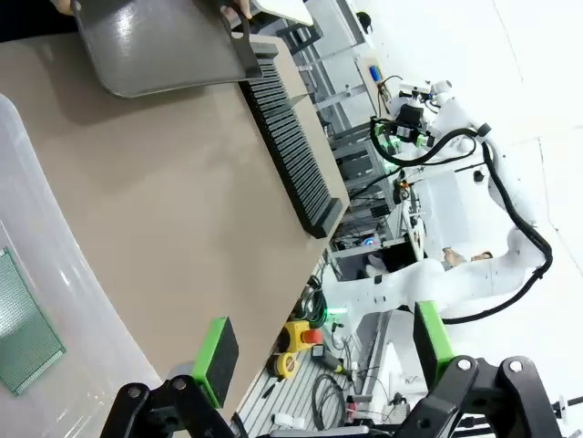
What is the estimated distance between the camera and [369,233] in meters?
2.955

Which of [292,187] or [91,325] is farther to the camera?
[292,187]

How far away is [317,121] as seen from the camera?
1.019m

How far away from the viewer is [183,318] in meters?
0.415

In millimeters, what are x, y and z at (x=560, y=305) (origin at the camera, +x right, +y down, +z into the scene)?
(2794, 843, 2537)

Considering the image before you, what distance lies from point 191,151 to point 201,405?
1.535ft

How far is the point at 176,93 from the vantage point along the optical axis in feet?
1.625

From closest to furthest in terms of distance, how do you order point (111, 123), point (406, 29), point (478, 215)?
point (111, 123)
point (406, 29)
point (478, 215)

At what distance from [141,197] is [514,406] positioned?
0.430 metres

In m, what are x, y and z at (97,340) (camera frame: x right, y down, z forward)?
(-0.176, 0.106, 0.250)

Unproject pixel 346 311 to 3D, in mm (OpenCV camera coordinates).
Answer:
(171, 272, 993)

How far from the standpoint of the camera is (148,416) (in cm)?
8.6

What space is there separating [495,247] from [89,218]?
16.104 feet

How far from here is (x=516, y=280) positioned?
756 mm

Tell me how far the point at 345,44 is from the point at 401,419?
144.01 inches

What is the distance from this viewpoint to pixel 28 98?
267mm

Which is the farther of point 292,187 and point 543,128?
point 543,128

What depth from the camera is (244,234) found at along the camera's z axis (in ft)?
1.897

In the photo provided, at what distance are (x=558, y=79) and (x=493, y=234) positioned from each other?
2.370m

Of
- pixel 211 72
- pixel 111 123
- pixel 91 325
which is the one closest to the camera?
pixel 91 325

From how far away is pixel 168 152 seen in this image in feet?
1.501

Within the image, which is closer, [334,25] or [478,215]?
[334,25]

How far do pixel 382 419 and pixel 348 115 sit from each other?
343.9 centimetres
